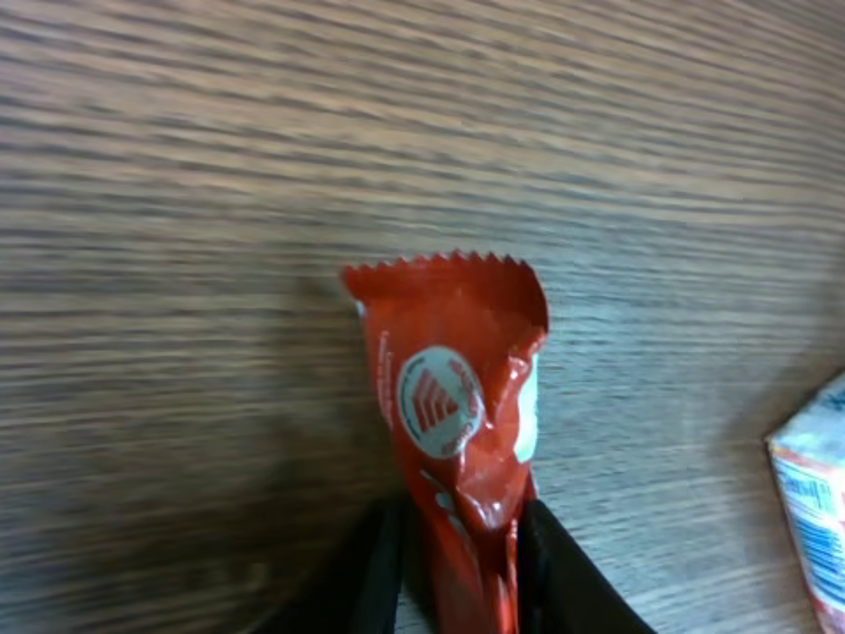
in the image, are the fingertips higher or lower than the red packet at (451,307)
Lower.
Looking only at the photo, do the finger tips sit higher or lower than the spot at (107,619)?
Higher.
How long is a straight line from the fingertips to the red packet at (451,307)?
4 centimetres.
